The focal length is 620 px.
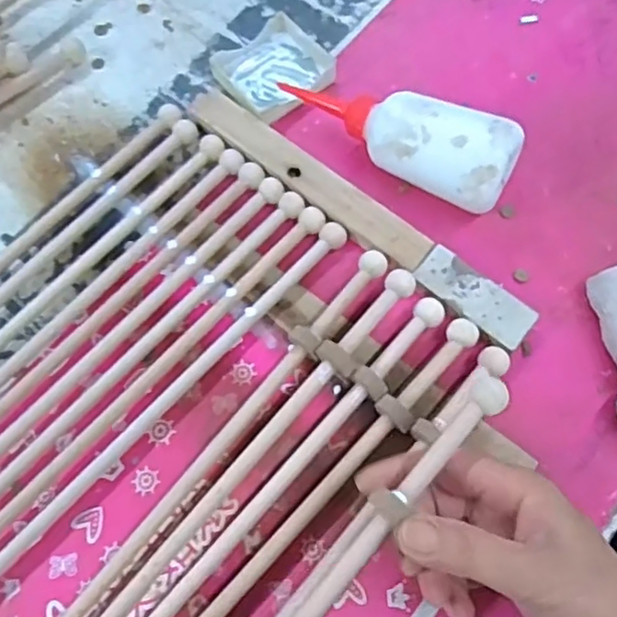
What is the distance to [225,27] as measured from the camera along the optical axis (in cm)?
51.6

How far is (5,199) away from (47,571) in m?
0.267

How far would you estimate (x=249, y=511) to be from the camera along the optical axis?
1.235 feet

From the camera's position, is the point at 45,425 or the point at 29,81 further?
the point at 29,81

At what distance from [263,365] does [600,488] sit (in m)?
0.220

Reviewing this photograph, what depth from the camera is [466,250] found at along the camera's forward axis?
1.431 feet

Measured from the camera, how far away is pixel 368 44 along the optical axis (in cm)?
50.2

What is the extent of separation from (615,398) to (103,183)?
382 mm

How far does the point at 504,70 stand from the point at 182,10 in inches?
10.72

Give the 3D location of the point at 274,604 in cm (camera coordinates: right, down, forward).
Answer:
(-2.0, 17.2, 35.8)

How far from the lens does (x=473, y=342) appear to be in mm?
391

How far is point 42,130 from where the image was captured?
487mm

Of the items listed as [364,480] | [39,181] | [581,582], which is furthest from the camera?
[39,181]

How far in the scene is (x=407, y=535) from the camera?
0.279m

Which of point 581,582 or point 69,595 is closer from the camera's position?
point 581,582

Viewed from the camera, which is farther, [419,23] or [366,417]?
[419,23]

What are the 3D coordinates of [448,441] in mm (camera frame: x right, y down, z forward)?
(69, 65, 302)

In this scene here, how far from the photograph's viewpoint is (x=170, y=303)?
0.426m

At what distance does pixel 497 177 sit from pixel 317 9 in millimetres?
236

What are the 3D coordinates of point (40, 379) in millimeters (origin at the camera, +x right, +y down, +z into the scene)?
(-178, 47, 411)

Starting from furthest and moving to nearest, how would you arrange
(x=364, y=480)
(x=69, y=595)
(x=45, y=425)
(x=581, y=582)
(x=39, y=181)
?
(x=39, y=181), (x=45, y=425), (x=69, y=595), (x=364, y=480), (x=581, y=582)

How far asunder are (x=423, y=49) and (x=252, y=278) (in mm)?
242

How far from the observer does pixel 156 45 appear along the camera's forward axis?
1.682 ft
